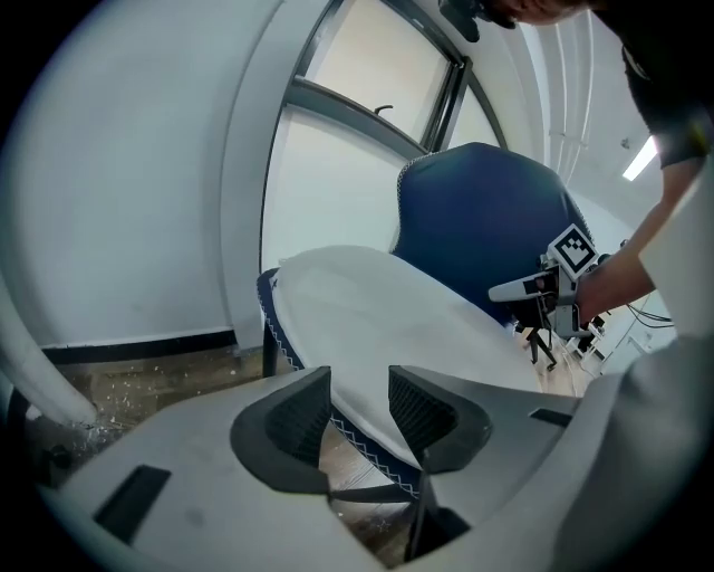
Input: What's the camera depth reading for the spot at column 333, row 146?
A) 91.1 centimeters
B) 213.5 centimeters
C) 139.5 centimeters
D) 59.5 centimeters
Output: D)
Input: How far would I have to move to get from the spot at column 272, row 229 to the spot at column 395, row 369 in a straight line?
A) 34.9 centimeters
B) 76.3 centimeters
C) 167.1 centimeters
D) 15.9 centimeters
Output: B)
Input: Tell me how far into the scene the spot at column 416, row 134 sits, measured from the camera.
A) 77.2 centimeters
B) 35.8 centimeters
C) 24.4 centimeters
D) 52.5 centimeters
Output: A)
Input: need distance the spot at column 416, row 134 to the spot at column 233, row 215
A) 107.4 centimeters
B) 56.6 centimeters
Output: A)
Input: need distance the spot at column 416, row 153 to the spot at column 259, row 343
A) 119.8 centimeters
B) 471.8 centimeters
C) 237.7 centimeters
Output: A)
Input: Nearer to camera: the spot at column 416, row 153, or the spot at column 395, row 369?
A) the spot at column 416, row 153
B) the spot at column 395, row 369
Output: B)
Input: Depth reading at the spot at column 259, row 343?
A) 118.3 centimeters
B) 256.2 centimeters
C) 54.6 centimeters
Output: C)
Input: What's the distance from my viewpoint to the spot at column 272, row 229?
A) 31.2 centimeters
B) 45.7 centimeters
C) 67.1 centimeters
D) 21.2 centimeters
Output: C)
